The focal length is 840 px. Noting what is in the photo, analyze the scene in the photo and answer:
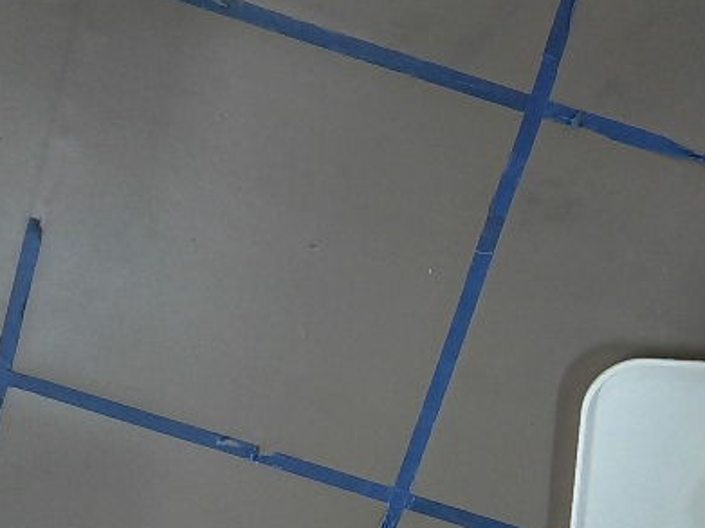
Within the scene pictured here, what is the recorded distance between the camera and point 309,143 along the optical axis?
457mm

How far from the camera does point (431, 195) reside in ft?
1.50

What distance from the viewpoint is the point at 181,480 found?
48.5cm

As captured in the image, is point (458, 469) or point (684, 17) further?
point (458, 469)

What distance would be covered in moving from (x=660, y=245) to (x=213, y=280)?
0.25 m

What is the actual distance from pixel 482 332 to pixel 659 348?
0.325ft

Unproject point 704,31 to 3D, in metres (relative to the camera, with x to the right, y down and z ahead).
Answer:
(0.183, -0.121, 0.438)

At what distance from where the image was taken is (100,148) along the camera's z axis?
0.46 metres

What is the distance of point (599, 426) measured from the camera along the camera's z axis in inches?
18.40

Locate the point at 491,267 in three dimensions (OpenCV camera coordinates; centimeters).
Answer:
(7.7, 0.2, 46.1)

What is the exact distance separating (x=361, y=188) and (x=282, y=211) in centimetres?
4.5

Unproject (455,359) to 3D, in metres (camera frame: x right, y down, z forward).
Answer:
(0.058, 0.054, 0.468)

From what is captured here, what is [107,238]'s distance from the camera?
469 mm

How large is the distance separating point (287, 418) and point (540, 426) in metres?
0.14

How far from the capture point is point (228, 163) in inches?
18.12

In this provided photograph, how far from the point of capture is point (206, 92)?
45.6 centimetres

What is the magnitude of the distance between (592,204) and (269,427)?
8.65 inches

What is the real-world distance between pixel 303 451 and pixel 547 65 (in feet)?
0.83

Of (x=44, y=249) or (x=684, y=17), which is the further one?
(x=44, y=249)

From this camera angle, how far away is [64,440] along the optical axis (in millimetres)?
485
